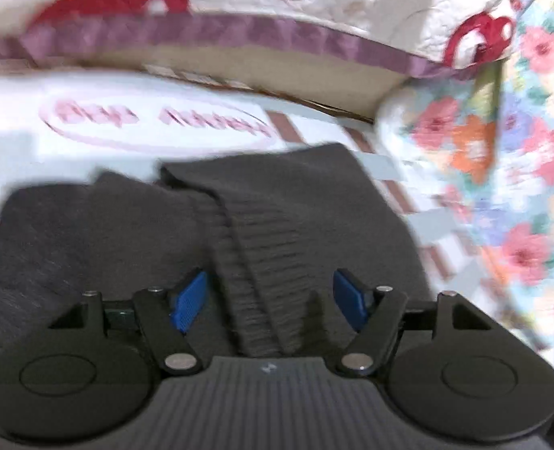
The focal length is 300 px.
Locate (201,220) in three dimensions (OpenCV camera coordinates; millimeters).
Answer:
(-42, -2, 166)

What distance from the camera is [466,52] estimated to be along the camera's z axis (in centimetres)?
46.9

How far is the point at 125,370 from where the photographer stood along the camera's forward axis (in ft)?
0.18

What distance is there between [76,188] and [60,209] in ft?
0.08

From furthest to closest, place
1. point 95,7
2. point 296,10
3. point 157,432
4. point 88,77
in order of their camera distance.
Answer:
point 296,10 → point 88,77 → point 95,7 → point 157,432

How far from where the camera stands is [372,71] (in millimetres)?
497

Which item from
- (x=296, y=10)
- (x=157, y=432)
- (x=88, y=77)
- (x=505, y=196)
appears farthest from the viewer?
(x=505, y=196)

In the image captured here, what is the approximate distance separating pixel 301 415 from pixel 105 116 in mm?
301

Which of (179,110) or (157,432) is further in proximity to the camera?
(179,110)

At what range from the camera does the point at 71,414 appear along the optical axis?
0.04 m

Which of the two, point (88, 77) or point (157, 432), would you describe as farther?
point (88, 77)

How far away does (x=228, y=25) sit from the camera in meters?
0.32

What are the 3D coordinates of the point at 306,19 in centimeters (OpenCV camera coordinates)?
(4.3, -28.3, 34.8)

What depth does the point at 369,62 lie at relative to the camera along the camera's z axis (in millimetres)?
451

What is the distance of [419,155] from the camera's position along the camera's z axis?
660 mm

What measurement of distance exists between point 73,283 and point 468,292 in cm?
58.6

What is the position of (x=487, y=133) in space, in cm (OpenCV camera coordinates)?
(58.2, -24.0, 65.5)

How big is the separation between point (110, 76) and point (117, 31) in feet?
0.18

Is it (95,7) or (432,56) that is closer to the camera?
(95,7)

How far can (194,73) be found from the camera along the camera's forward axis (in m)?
0.37

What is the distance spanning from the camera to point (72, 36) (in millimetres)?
228

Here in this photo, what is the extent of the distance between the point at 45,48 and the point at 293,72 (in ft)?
1.19

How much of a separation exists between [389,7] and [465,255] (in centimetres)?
49.9
